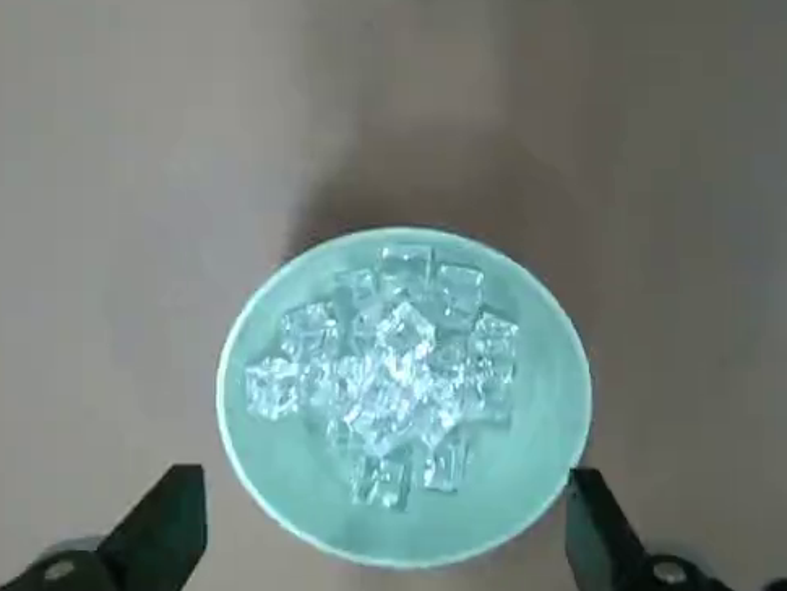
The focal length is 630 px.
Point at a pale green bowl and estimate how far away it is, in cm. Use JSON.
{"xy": [399, 531], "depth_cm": 26.3}
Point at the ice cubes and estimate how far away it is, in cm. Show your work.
Position in the image: (396, 377)
Endpoints: (317, 300), (474, 435)
Apparent size = sqrt((474 - 317)**2 + (435 - 300)**2) = 207 px
Real size ~ 8.7 cm
Depth = focal length * real size / apparent size = 630 * 8.7 / 207 = 26.5 cm
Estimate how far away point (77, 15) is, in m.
0.240
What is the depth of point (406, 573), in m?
0.305
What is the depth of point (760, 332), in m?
0.274
